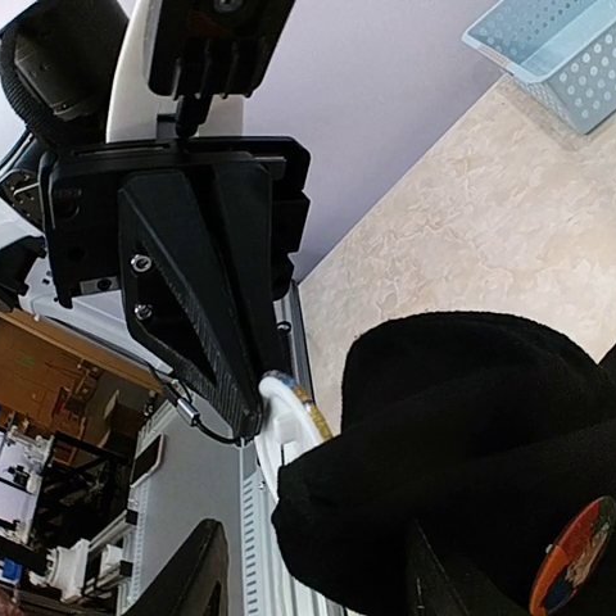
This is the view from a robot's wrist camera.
Prompt: Current distance from fingertips to the light-blue basket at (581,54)? (in inches) No need to be exact.
Response: 16

